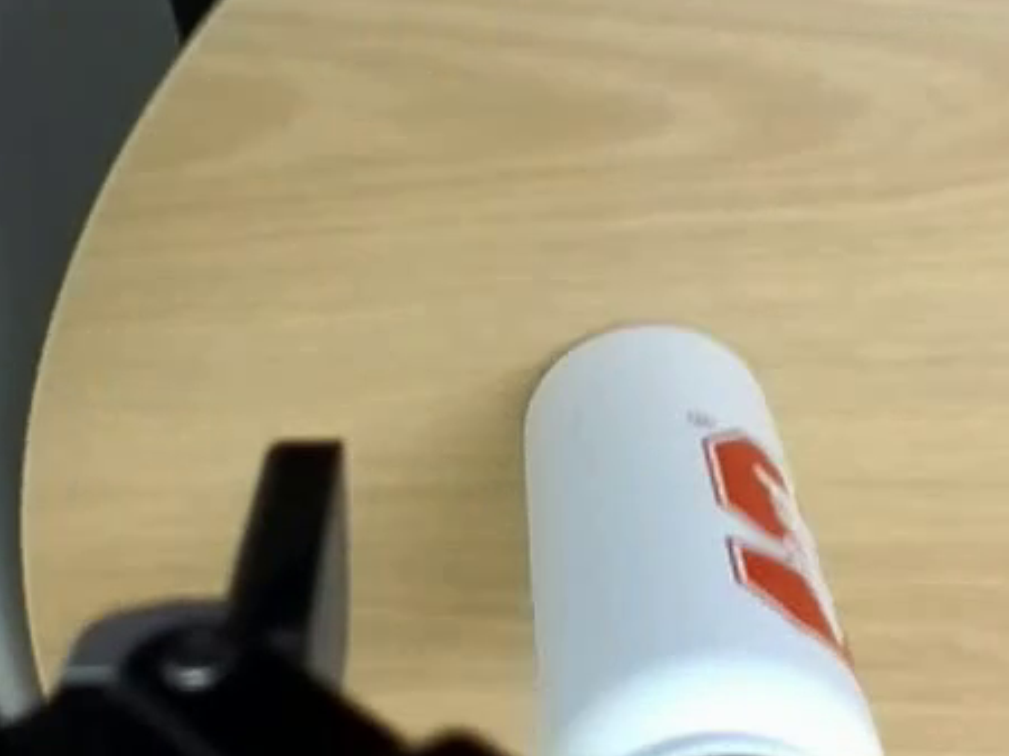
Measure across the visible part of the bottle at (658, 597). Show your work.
True span ≈ 8.6 cm
Edge pixels: (531, 605), (828, 588)
Span in the image = √((828 - 531)² + (605 - 588)²) = 297 px
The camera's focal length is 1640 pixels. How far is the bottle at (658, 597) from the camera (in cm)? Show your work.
Distance = focal length × true span / span in the image = 1640 × 8.6 / 297 = 47.5 cm
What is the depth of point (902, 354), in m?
0.592
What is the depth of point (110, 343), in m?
0.585
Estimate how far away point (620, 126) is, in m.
0.552
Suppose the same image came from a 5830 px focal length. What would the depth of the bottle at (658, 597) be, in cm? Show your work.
Distance = focal length × true span / span in the image = 5830 × 8.6 / 297 = 168.8 cm
